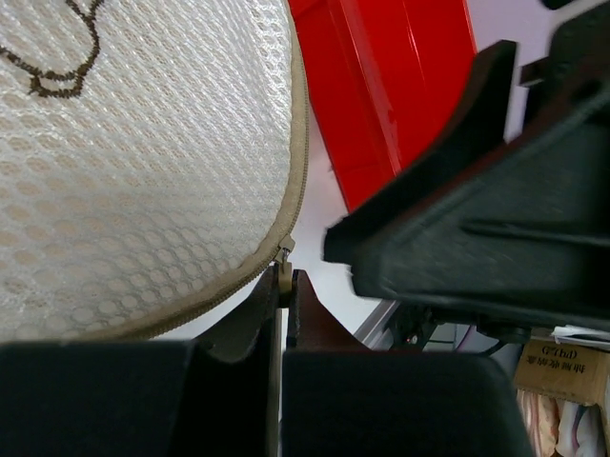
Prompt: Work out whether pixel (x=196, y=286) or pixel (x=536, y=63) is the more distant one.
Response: The more distant is pixel (x=536, y=63).

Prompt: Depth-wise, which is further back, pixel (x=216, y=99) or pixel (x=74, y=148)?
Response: Probably pixel (x=216, y=99).

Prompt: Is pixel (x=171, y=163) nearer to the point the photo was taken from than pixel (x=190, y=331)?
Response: yes

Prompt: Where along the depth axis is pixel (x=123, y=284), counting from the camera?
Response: Somewhere near 10.9 centimetres.

